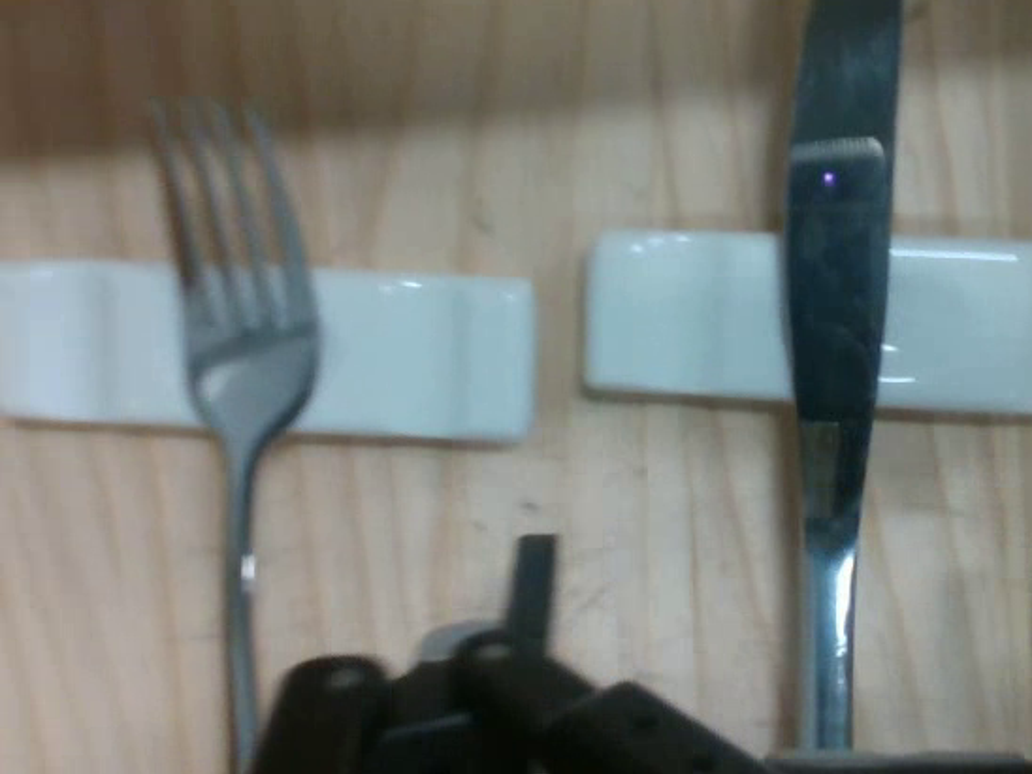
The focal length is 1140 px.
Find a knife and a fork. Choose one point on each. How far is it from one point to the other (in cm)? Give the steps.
Knife: pixel (842, 136), depth ≈ 23.4 cm
Fork: pixel (249, 311), depth ≈ 25.2 cm
Difference in the image plane ≈ 13.2 cm
Depth difference = 25.2 - 23.4 = 1.8 cm
Total distance = √(difference in the image plane² + depth difference²) = √(13.2² + 1.8²) = 13.3 cm
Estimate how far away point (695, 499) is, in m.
0.25
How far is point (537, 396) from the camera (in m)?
0.25
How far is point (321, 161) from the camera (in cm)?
25.1
